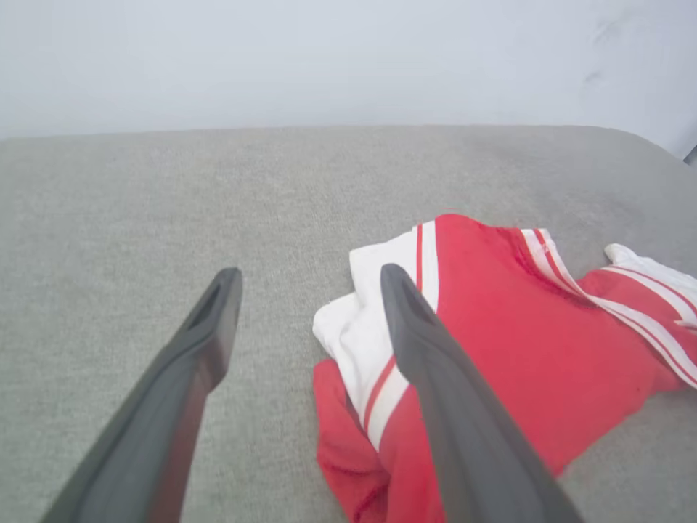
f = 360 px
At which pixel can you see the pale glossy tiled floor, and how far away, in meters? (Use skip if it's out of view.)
skip
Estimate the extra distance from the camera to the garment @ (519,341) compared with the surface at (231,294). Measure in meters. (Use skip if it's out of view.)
0.115
